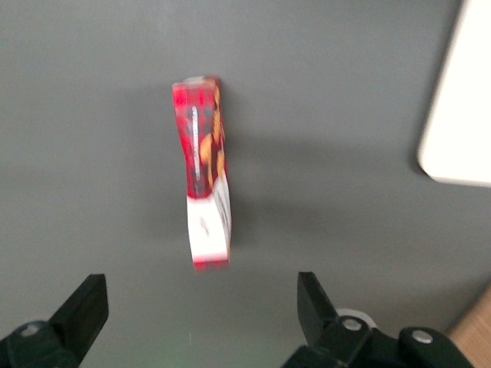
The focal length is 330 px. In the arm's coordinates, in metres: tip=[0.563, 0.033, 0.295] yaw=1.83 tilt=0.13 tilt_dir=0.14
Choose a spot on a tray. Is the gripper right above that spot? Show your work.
Tray: at (461, 98)
Where the gripper would land: (214, 159)
Error right in the image ≈ 0.313 m
Error up in the image ≈ 0.061 m
Image right, in the arm's axes = (cos(yaw), sin(yaw)) = (cos(1.83), sin(1.83)) = (-0.256, 0.967)
Image up, in the arm's axes = (-sin(yaw), cos(yaw)) = (-0.967, -0.256)
Move = error right × image right + error up × image up = 0.313 × (-0.256, 0.967) + 0.061 × (-0.967, -0.256) = (-0.139, 0.287) m
Target = tip + move = (0.563, 0.033) + (-0.139, 0.287) = (0.424, 0.320) m
Length of the move = √((-0.139)² + 0.287²) = 0.319 m
Lined up (within 0.02 m)? 0.319 ≥ 0.02, so no
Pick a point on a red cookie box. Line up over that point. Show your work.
Red cookie box: at (203, 174)
Where the gripper would land: (214, 159)
Error right in the image ≈ -0.013 m
Error up in the image ≈ -0.013 m
Image right, in the arm's axes = (cos(yaw), sin(yaw)) = (cos(1.83), sin(1.83)) = (-0.256, 0.967)
Image up, in the arm's axes = (-sin(yaw), cos(yaw)) = (-0.967, -0.256)
Move = error right × image right + error up × image up = -0.013 × (-0.256, 0.967) + (-0.013) × (-0.967, -0.256) = (0.016, -0.009) m
Target = tip + move = (0.563, 0.033) + (0.016, -0.009) = (0.579, 0.024) m
Length of the move = √(0.016² + (-0.009)²) = 0.018 m
Lined up already (within 0.02 m)? 0.018 < 0.02, so yes
